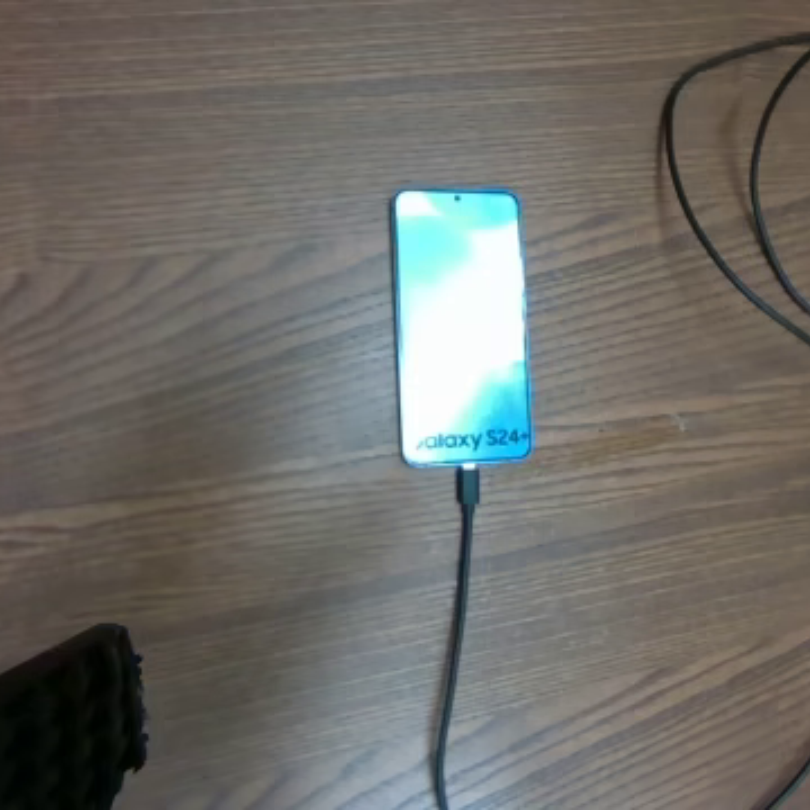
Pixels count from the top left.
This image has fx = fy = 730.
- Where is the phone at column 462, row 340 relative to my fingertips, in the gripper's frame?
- Left 0.7 inches / down 3.1 inches / forward 12.7 inches.
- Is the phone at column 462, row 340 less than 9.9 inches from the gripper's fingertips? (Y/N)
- N.
